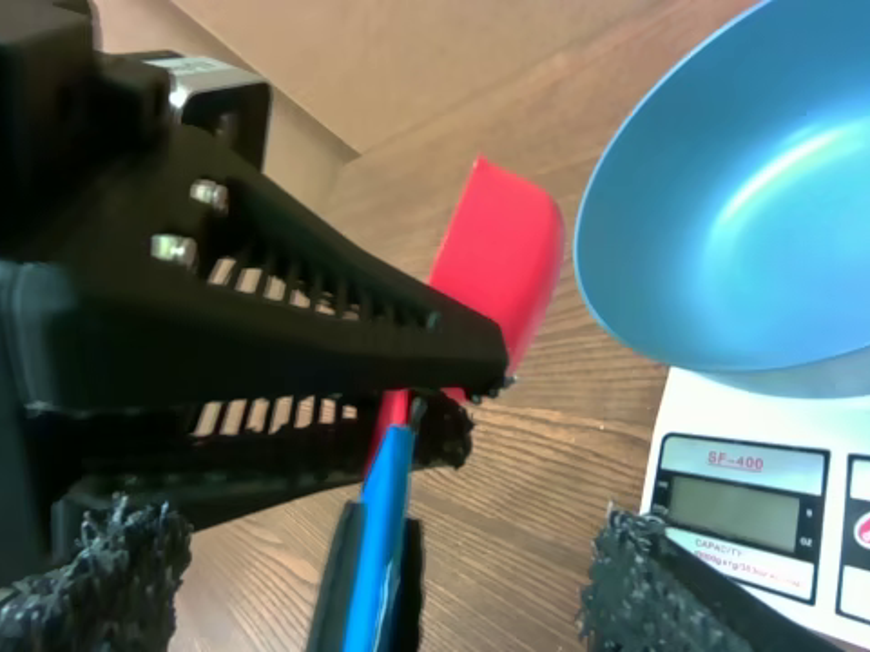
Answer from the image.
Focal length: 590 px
fingertip-to-white scale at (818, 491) lateral offset = Right: 15.7 centimeters
fingertips to the white scale along approach axis = 10.1 centimeters
